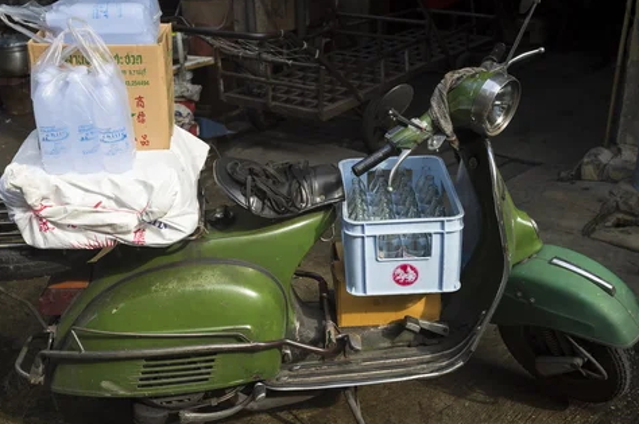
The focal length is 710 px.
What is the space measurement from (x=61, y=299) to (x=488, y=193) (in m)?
1.61

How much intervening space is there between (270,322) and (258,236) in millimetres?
307

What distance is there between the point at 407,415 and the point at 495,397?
40 cm

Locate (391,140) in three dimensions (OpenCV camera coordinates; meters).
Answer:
(0.24, -0.24, 2.39)

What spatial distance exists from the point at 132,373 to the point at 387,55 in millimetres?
4194

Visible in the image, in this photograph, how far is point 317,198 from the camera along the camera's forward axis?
2548mm

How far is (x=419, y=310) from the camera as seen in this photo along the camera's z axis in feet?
9.25

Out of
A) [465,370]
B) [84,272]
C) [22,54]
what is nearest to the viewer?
[84,272]

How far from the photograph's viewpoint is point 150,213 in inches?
88.3

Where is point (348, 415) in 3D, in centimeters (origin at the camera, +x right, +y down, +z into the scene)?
(12, 85, 297)

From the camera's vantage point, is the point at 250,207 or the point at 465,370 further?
the point at 465,370

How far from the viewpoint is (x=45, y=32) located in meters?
2.39

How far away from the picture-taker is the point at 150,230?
2294 mm

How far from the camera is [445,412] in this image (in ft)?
9.72

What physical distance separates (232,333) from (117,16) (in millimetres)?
1120

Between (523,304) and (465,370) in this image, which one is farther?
(465,370)

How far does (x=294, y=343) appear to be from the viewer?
8.36 feet

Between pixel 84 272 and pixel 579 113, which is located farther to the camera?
pixel 579 113

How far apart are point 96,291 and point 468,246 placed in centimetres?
144

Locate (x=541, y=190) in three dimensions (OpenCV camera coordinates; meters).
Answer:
(1.51, -0.15, 4.87)

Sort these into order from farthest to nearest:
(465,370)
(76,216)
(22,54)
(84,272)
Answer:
(22,54)
(465,370)
(84,272)
(76,216)

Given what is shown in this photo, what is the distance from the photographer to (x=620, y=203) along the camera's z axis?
4571 mm

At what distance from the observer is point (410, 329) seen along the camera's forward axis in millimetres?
2772
